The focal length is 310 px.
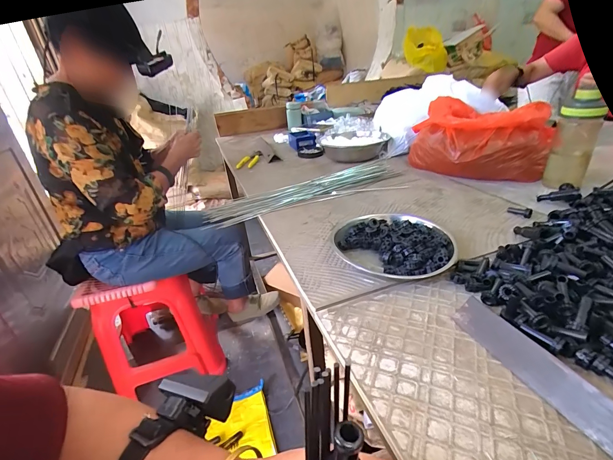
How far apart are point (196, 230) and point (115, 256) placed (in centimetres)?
25.6

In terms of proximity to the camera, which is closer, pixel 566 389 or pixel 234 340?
pixel 566 389

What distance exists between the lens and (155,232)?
1.02m

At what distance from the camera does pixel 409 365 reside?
0.32 meters

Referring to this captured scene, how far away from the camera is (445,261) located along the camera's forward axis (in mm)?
445

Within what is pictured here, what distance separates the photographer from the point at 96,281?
39.73 inches

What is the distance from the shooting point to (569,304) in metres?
0.34

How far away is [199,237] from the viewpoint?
1040 millimetres

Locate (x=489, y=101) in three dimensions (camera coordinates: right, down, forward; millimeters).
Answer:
(564, -395, 968)

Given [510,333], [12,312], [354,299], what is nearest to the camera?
[510,333]

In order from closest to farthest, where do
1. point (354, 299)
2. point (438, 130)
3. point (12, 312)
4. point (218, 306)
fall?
1. point (354, 299)
2. point (438, 130)
3. point (218, 306)
4. point (12, 312)

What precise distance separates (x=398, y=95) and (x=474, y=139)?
0.47 meters

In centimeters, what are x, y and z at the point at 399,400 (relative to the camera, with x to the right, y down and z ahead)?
(8.6, 15.7, 28.9)

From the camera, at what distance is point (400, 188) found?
765mm

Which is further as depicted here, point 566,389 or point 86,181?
point 86,181

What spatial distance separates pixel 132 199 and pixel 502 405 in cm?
86.9

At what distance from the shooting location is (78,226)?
0.92 metres

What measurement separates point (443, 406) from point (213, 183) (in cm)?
276.9

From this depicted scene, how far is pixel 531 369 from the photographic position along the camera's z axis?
29.9 centimetres

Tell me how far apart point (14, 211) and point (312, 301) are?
1.76 m

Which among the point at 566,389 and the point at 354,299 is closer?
the point at 566,389

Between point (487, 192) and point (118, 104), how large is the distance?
4.086 feet

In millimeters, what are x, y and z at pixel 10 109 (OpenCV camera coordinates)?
(-1919, -783, 2036)
